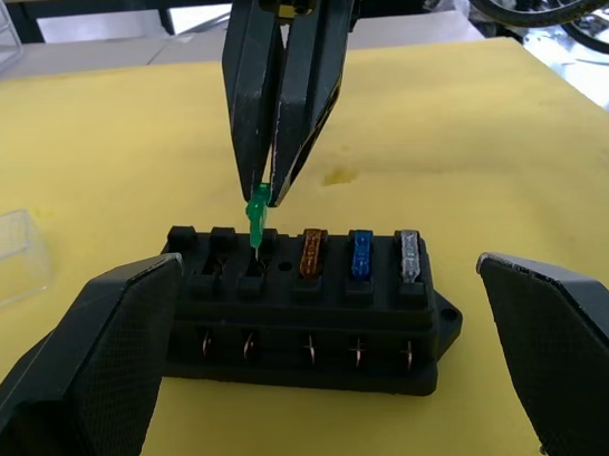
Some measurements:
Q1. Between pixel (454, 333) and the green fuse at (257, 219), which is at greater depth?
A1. Pixel (454, 333)

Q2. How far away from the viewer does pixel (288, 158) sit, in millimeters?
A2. Around 117 millimeters

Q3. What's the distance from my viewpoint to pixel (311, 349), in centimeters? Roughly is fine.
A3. Around 13 centimeters

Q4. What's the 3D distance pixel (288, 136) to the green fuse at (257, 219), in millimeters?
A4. Around 25 millimeters

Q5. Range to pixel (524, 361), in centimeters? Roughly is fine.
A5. Around 8 centimeters

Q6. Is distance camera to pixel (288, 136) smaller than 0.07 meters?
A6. No

